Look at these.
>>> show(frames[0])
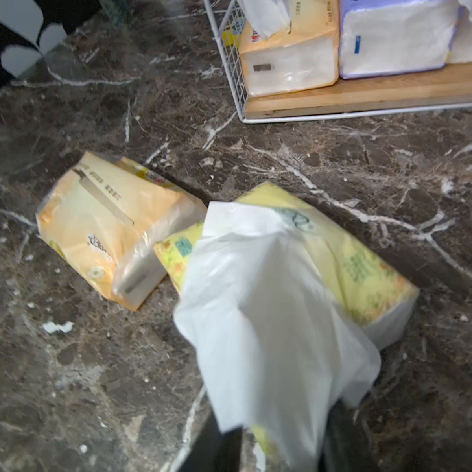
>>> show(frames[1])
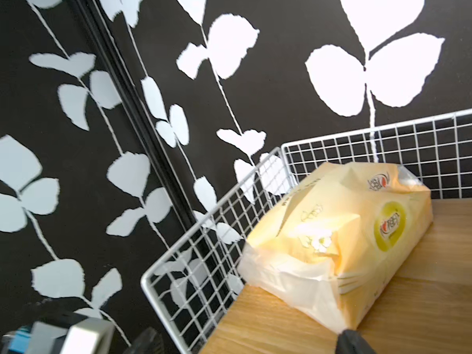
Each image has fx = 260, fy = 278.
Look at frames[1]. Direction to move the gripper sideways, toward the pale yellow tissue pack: right.
